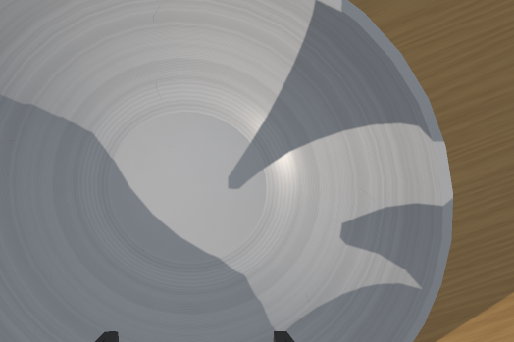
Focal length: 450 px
Operator: How far ahead of your fingertips is the bowl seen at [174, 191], counting only the way the gripper faces? [inches]
Robot: 2.3
Operator: What lateral and vertical jog brings the TCP onto the line toward the bowl? [inches]
Robot: 0.5 to the left and 1.6 up
Operator: Exercise: find the lateral displacement from the fingertips to point [71, 293]. [inches]
Robot: 2.3 to the left
